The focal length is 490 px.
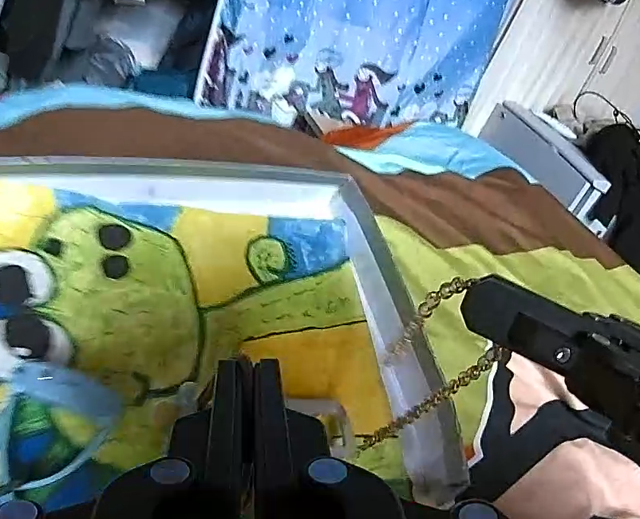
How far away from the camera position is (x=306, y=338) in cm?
32.5

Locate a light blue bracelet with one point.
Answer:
[61,400]

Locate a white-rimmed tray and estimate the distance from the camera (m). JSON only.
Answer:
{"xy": [368, 261], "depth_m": 0.371}

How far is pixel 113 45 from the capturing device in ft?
3.86

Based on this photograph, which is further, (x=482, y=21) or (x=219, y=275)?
(x=482, y=21)

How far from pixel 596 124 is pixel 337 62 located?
0.77 meters

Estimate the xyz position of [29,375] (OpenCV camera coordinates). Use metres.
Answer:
(-0.132, 0.055, 0.192)

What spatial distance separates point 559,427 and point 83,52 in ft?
3.82

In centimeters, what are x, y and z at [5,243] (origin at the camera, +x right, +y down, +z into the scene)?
(-18.9, -0.9, 25.2)

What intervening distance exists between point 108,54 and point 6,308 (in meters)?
1.18

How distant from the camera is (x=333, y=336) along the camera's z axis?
338 millimetres

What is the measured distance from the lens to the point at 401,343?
13.45 inches

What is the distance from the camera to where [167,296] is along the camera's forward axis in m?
0.29

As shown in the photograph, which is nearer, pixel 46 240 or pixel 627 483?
pixel 46 240

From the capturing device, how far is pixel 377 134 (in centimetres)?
78.7

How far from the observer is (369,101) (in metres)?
1.05

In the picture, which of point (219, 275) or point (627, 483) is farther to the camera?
point (627, 483)

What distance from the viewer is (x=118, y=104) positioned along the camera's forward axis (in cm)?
43.5

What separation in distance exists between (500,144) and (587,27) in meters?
0.47
